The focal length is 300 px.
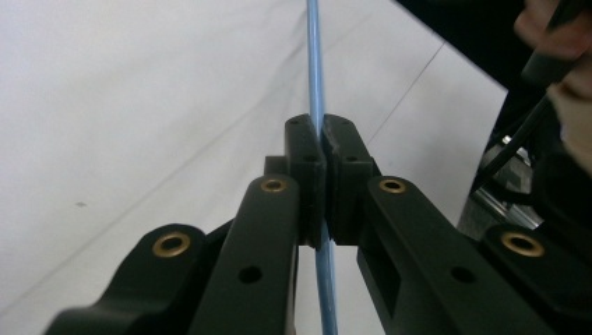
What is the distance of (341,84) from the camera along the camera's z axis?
296mm

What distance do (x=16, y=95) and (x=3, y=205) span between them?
0.072m

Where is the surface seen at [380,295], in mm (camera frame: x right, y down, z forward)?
(21, 32, 77)

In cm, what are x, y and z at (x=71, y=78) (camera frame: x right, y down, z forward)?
(-15.2, -6.0, 20.4)

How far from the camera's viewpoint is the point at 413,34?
379 millimetres

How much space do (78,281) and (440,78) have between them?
386mm

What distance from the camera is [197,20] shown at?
0.876ft

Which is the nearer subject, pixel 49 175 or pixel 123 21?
pixel 49 175

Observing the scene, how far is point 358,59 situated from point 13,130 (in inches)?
11.40

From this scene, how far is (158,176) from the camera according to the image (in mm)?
197

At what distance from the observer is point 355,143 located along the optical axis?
0.326 feet

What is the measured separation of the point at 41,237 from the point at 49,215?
1.2cm

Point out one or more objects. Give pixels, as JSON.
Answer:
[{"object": "blue wire", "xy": [316, 84]}]

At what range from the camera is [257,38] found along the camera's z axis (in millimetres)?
284

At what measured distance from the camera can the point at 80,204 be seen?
6.86 inches

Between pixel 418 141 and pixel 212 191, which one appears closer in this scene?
pixel 212 191

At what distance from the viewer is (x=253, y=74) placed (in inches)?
10.33

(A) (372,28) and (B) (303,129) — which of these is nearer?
(B) (303,129)
